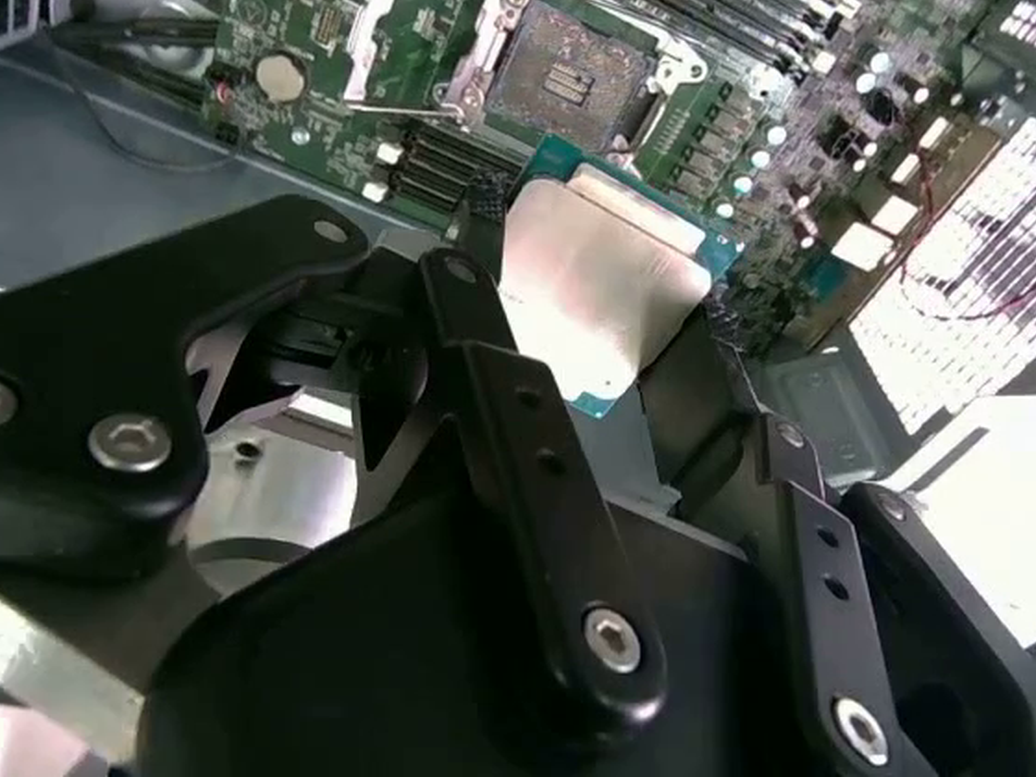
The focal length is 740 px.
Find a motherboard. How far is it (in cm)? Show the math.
Pixel: (752, 47)
Edges: (208, 121), (970, 121)
Span in the image = 970 − 208 = 762 px
Real span ≈ 33.5 cm
Depth = focal length × real span / span in the image = 740 × 33.5 / 762 = 32.5 cm
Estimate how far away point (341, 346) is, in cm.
10.4
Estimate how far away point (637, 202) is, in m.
0.14
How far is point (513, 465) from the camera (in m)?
0.07
